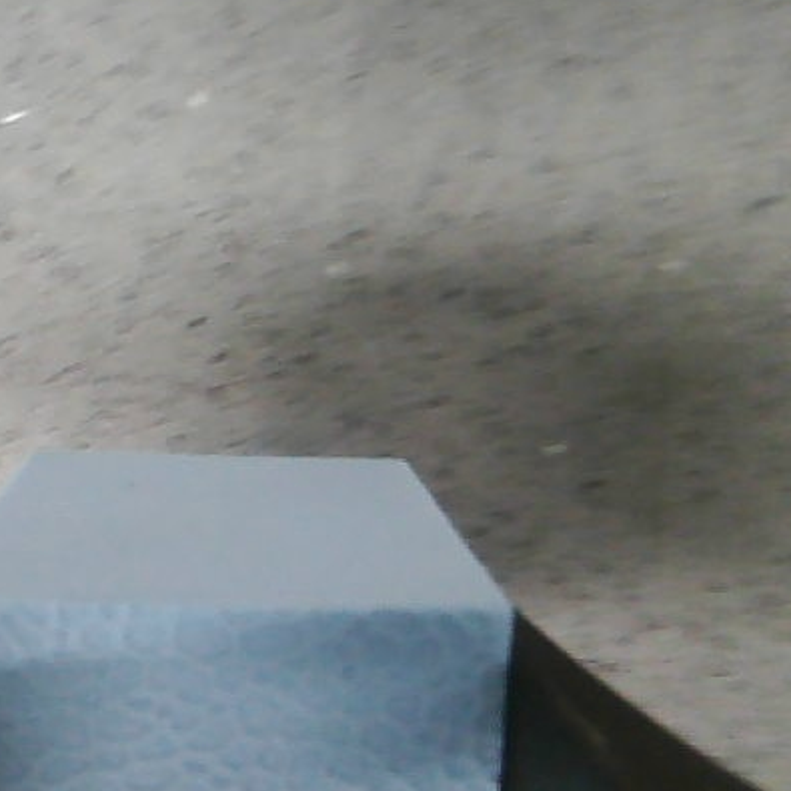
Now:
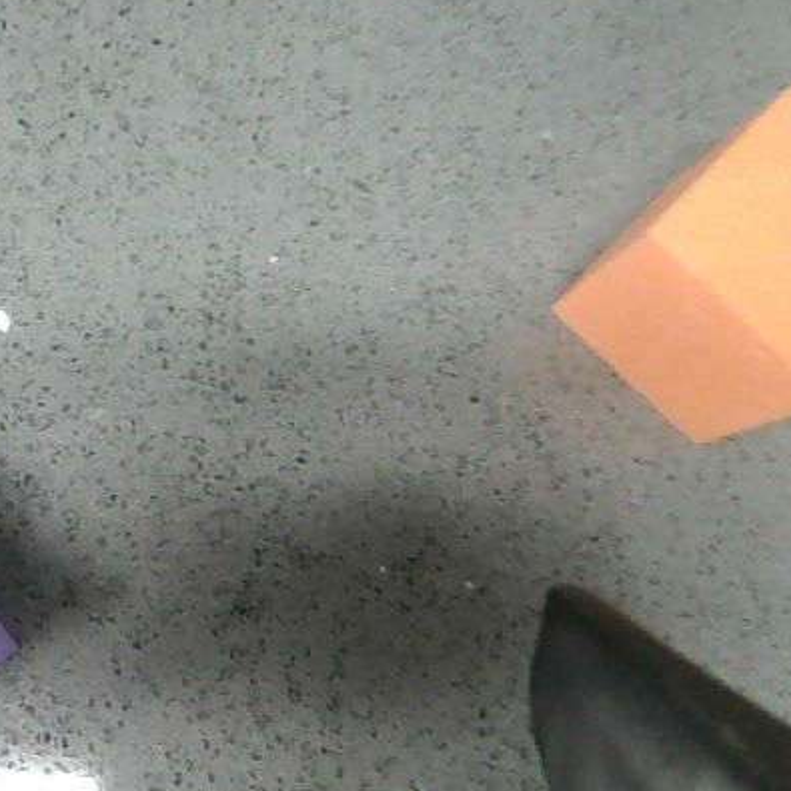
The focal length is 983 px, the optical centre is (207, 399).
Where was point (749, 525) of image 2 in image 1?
out of view
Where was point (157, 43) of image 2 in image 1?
out of view
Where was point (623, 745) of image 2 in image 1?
on the gripper
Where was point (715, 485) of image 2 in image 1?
out of view
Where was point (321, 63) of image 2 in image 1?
out of view
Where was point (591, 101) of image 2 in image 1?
out of view
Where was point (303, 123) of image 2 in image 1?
out of view
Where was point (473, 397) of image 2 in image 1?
out of view
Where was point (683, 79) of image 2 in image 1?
out of view
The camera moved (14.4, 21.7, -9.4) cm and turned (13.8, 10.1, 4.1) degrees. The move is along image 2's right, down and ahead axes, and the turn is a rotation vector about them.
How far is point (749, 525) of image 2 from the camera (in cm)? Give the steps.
Match in image 1: out of view, so can't triangulate
Estimated depth ~ 29.3 cm
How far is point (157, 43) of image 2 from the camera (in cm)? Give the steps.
Match in image 1: out of view, so can't triangulate
Estimated depth ~ 31.3 cm
